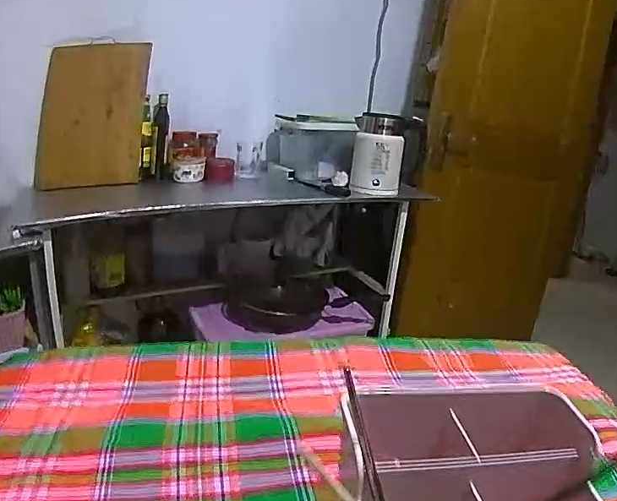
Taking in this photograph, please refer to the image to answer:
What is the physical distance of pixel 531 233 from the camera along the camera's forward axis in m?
1.988

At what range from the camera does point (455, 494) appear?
0.850 ft

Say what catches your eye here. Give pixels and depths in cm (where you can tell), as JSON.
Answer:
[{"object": "yellow door", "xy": [504, 115], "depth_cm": 172.6}, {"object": "pink divided utensil holder", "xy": [478, 478], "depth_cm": 25.9}, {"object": "pale wooden chopstick", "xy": [335, 487]}, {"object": "dark chopstick", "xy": [557, 498], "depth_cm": 25.7}]

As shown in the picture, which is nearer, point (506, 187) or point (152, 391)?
point (152, 391)

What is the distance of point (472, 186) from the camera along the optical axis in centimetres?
176.0

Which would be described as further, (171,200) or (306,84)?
(306,84)

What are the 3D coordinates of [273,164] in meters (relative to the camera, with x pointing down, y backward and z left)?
(-0.298, -1.767, 0.125)

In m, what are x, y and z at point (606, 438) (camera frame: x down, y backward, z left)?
(0.185, -0.455, -0.313)

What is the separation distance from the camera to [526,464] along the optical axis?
26.0 centimetres

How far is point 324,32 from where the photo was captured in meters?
1.723

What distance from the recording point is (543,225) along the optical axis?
2.012 m

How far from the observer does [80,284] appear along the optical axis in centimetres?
148.1

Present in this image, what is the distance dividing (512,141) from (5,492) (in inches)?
72.17

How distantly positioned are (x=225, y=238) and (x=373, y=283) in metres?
0.513

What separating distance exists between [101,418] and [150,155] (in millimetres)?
1231

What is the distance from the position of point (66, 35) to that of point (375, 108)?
112.3cm

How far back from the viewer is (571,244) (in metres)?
3.389

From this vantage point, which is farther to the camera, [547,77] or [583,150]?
[583,150]
